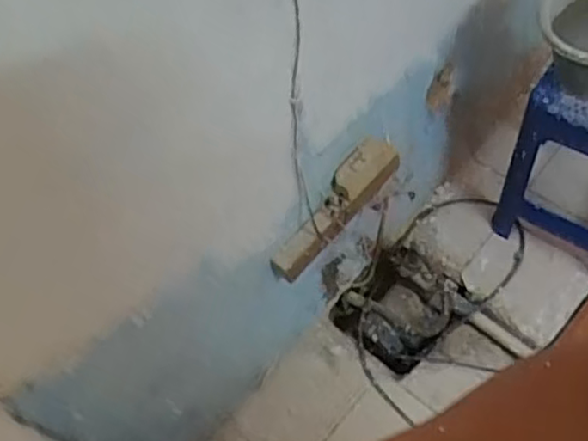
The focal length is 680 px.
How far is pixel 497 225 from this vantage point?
159.4cm

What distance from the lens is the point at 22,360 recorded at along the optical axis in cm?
95.7

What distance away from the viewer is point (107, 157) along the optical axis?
94.9cm

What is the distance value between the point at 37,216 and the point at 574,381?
70.6cm

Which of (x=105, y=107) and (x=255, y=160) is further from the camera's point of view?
(x=255, y=160)

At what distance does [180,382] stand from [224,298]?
7.25 inches

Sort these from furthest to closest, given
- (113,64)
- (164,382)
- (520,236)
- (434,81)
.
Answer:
(520,236) → (434,81) → (164,382) → (113,64)

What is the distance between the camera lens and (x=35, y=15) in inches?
28.61

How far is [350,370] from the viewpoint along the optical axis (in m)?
1.493

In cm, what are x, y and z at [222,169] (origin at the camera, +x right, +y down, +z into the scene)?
(-11.1, -8.0, 108.0)

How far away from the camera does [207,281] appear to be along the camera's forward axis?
1.146 metres

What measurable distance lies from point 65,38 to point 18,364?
1.420ft

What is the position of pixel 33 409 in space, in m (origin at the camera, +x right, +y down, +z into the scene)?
(-0.370, 0.269, 1.040)

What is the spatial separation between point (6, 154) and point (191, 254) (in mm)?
358

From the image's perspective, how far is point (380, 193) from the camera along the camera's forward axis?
4.741ft

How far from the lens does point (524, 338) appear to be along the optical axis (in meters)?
1.484

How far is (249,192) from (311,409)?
0.585 metres

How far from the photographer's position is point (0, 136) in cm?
78.3

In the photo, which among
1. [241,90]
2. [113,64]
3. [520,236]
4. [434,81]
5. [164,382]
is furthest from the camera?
[520,236]

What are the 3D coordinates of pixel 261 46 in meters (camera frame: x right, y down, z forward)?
(-0.047, -0.252, 0.983)

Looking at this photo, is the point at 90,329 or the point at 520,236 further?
the point at 520,236

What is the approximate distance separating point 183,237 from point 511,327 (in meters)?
0.801

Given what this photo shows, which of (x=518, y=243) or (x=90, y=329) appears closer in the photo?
(x=90, y=329)
